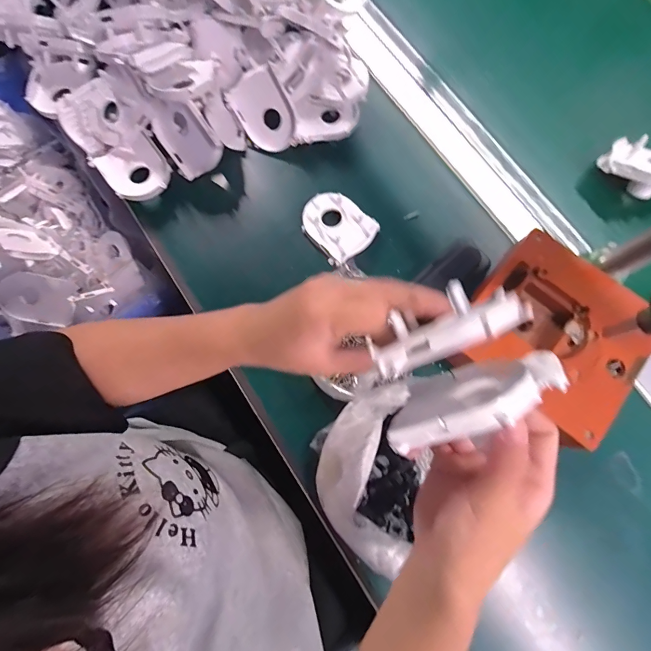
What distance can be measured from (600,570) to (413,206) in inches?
16.12

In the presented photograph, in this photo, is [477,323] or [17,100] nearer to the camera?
[477,323]

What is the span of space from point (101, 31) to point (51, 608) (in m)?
0.49

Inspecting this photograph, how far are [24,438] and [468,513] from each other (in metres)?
0.25

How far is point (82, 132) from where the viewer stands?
16.96 inches

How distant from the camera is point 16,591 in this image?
0.517 ft

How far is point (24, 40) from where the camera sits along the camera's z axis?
410mm

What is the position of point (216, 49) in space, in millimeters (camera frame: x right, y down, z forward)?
(-126, -320, 442)

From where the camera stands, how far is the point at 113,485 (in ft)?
0.77

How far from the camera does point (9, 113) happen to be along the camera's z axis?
64.1 centimetres

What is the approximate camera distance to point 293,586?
0.30 meters

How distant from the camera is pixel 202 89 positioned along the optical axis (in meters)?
0.38

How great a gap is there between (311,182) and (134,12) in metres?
0.23

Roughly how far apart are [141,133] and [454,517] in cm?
46.9

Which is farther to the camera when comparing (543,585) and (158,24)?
(158,24)

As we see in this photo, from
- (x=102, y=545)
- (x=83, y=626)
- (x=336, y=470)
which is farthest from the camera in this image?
(x=336, y=470)

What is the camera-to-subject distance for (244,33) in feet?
1.51

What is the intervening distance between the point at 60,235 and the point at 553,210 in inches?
26.00

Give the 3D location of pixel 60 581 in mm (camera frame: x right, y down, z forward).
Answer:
(-121, 117, 174)

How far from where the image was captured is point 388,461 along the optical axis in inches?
14.20

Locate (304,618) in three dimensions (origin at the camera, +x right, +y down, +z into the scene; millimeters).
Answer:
(-15, 214, 279)

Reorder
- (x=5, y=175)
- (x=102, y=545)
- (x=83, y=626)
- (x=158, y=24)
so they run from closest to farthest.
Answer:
(x=83, y=626) → (x=102, y=545) → (x=158, y=24) → (x=5, y=175)
